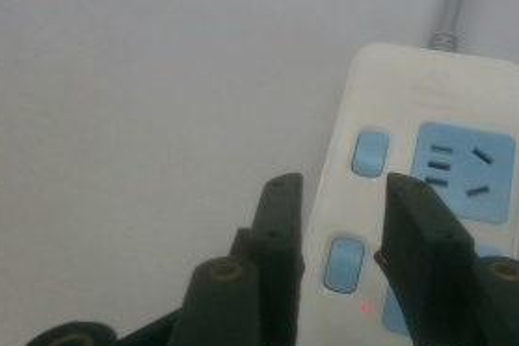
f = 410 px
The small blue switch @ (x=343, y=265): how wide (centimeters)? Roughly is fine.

1 centimeter.

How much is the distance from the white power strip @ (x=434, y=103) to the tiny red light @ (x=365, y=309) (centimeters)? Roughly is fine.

8 centimeters.

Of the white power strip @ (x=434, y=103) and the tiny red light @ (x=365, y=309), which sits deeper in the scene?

The white power strip.

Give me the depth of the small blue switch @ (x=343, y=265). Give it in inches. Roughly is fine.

5 inches.

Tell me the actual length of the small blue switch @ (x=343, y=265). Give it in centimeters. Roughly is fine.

2 centimeters.

